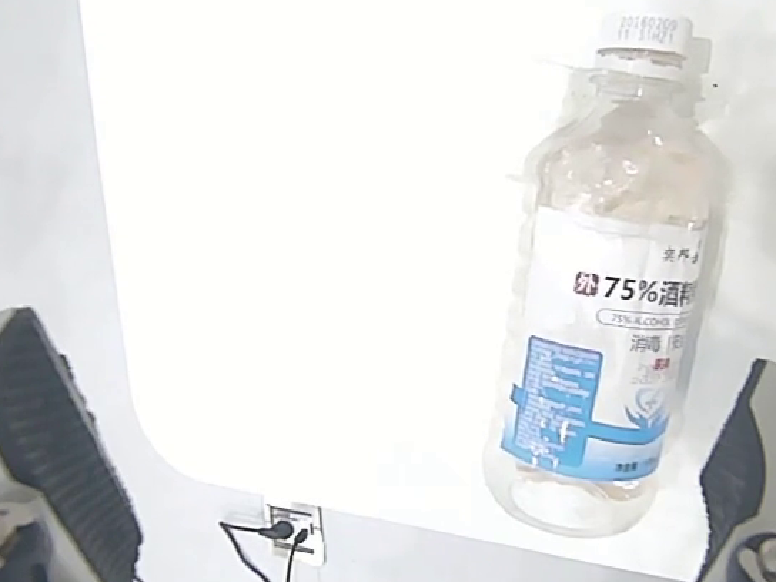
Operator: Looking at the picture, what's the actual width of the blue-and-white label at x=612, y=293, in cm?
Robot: 5.3cm
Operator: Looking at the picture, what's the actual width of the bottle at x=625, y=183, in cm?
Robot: 5.9cm
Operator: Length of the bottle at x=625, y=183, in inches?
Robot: 7.0in
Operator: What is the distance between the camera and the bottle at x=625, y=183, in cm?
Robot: 21.2cm
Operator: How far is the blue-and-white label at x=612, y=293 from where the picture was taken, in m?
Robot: 0.219m
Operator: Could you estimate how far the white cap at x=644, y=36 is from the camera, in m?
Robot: 0.212m
